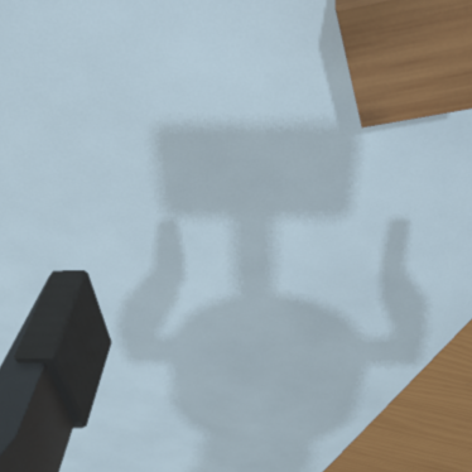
Is the block at pixel (417, 27) found on the right side of the jaws from the camera's view? Return a boolean. -> true
On which side, left or right, of the fingers is the spot at pixel (355, 346)? Reply in plain English. -> The spot at pixel (355, 346)? right.
Along the direction of approach, how far does the block at pixel (417, 27) lie ahead of the tips? Reply in plain English. -> Close to 0.056 m.
How much more must the gripper move forward for its fingers to be level with the spot at pixel (355, 346)? Reply in plain English. -> I'd say 0.098 m.
